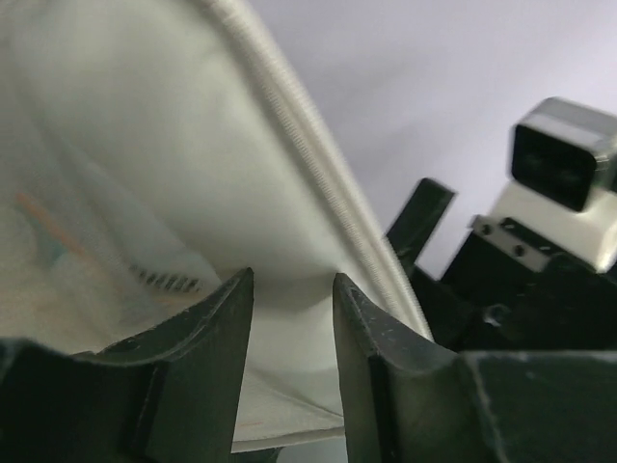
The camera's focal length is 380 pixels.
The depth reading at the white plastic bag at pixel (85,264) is 0.159 m.
